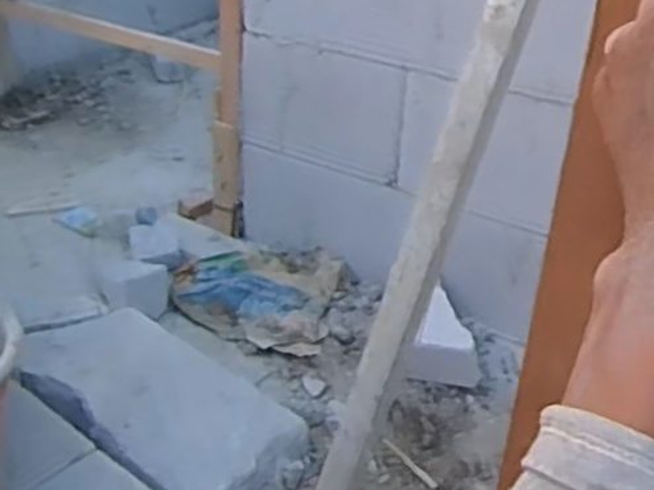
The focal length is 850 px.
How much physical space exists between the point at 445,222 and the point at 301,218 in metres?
0.750

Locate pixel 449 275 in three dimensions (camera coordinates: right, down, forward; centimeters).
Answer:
(19.0, 4.7, 133.8)

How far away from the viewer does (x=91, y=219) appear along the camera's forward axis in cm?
164.7

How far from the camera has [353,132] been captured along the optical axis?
1.424 meters

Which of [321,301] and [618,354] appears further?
[321,301]

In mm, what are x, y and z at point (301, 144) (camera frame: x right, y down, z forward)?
(-45, -176, 1485)

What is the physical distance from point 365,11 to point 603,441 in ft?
3.706

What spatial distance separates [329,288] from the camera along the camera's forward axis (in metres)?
1.507

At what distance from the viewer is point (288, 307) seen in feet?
4.737

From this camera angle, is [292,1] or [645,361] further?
[292,1]

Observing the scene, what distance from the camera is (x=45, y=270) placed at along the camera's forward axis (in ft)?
5.221

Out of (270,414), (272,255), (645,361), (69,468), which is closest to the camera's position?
(645,361)

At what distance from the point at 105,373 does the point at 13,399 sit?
8.99 inches

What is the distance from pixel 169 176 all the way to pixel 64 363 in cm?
80.4

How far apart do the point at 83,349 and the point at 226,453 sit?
309mm

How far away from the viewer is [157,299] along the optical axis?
4.588 feet

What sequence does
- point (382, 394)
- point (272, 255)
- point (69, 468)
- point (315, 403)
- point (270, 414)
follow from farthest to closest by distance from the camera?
1. point (272, 255)
2. point (315, 403)
3. point (270, 414)
4. point (69, 468)
5. point (382, 394)

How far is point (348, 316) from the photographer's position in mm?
1439

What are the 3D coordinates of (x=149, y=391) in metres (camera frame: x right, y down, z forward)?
(-0.242, 0.200, 1.162)

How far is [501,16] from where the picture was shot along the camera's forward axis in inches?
29.89

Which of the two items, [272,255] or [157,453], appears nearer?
[157,453]

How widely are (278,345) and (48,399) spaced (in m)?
0.378

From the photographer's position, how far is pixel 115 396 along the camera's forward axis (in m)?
1.152
